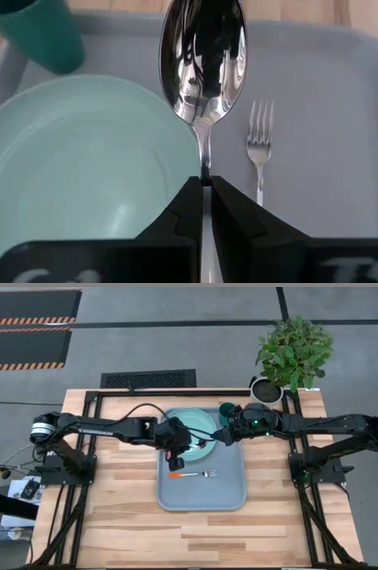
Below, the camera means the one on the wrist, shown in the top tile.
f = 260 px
Could you estimate how far the spot at [101, 66] is from the camera? 31 cm
Tell me the distance between the camera and the spoon seen at [202, 64]. 10 cm
The spoon seen at [202, 64] and the spot at [278, 226]: distance? 7 cm
Estimate how far the spot at [0, 232] lies from the spot at [209, 35] in the physical scene. 28 cm
Is the spot at [209, 35] nearer the camera than the spot at [301, 199], or is it the reverse? the spot at [209, 35]
Need depth of the spot at [170, 177] from the camera. 26 cm
depth from camera for the spot at [278, 226] 6 cm
